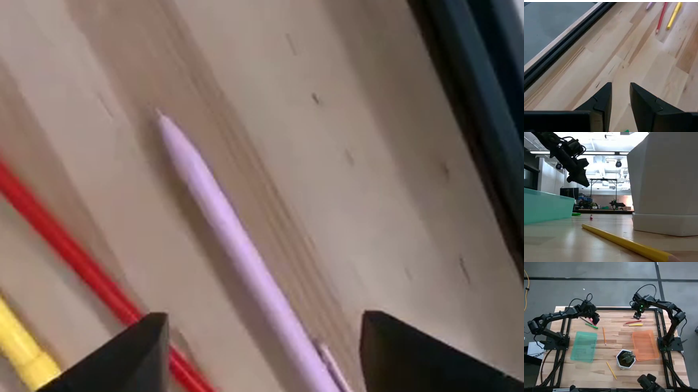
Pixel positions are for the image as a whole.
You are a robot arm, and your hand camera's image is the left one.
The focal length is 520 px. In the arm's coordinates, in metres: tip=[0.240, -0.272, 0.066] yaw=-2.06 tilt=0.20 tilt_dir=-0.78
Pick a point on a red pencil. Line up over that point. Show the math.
Red pencil: pixel (29, 212)
Where the gripper would land: (241, 262)
Offset right in the image ≈ -0.071 m
Offset up in the image ≈ 0.018 m
Image right, in the arm's axes = (cos(yaw), sin(yaw)) = (cos(-2.06), sin(-2.06)) = (-0.470, -0.883)
Image up, in the arm's axes = (-sin(yaw), cos(yaw)) = (0.883, -0.470)
Move = offset right × image right + offset up × image up = -0.071 × (-0.470, -0.883) + 0.018 × (0.883, -0.470) = (0.049, 0.054) m
Target = tip + move = (0.240, -0.272) + (0.049, 0.054) = (0.289, -0.218) m
Distance to move = √(0.049² + 0.054²) = 0.073 m
Already lined up (within 0.02 m)? 0.073 ≥ 0.02, so no
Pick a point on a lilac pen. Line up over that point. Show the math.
Lilac pen: pixel (262, 284)
Where the gripper would land: (241, 262)
Offset right in the image ≈ 0.007 m
Offset up in the image ≈ -0.007 m
Image right, in the arm's axes = (cos(yaw), sin(yaw)) = (cos(-2.06), sin(-2.06)) = (-0.470, -0.883)
Image up, in the arm's axes = (-sin(yaw), cos(yaw)) = (0.883, -0.470)
Move = offset right × image right + offset up × image up = 0.007 × (-0.470, -0.883) + (-0.007) × (0.883, -0.470) = (-0.009, -0.003) m
Target = tip + move = (0.240, -0.272) + (-0.009, -0.003) = (0.231, -0.275) m
Distance to move = √((-0.009)² + (-0.003)²) = 0.009 m
Already lined up (within 0.02 m)? 0.009 < 0.02, so yes
